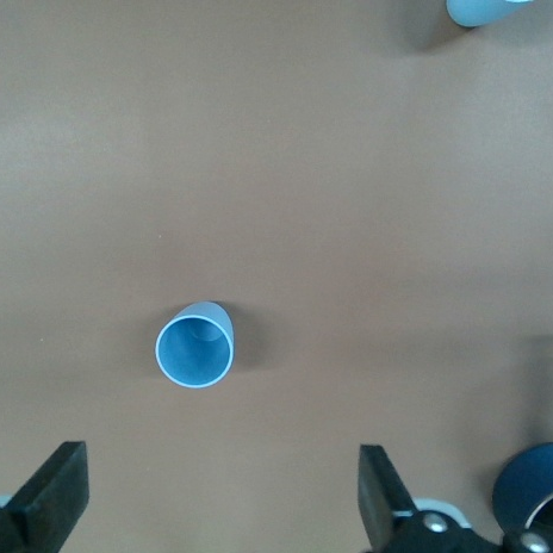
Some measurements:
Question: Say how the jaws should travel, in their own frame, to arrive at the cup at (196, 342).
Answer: Left: 0.062 m, down: 0.054 m, forward: 0.401 m

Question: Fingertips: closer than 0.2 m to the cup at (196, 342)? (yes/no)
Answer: No

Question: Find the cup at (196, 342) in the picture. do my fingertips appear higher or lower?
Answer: Lower

